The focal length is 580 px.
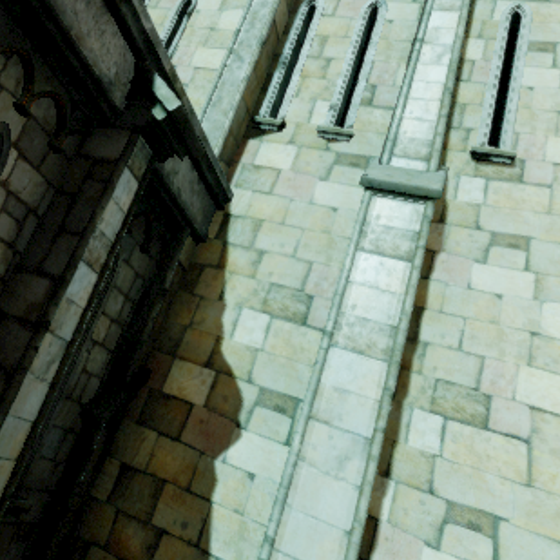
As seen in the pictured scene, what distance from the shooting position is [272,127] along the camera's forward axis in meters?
8.12

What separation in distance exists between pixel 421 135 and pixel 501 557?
4418 mm

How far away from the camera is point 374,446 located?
586cm

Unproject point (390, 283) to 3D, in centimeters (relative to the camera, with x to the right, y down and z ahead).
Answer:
(112, -1, 651)

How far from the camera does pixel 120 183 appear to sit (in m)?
4.84

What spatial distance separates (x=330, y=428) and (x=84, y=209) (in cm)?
314

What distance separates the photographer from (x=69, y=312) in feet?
15.1

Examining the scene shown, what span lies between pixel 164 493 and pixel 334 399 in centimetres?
206

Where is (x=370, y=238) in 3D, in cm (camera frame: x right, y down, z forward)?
(97, -51, 676)

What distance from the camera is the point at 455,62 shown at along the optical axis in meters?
7.70

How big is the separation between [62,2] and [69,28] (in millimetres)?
202

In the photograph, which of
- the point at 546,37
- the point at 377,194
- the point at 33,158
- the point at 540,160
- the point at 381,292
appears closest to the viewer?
the point at 33,158

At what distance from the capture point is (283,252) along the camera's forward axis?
739 cm

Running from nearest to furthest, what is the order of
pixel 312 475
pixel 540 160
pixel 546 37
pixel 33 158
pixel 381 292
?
pixel 33 158
pixel 312 475
pixel 381 292
pixel 540 160
pixel 546 37

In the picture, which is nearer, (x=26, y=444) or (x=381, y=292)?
(x=26, y=444)

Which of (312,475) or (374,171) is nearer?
(312,475)

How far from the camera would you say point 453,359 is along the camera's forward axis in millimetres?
6622

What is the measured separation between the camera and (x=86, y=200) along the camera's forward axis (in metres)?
4.61

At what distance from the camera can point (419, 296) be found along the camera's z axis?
694 cm

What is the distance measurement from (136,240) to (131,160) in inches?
61.2

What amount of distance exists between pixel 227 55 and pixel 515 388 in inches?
214

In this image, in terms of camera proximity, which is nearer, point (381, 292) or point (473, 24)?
point (381, 292)

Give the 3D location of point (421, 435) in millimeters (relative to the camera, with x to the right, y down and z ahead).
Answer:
(1315, 1454, 6360)
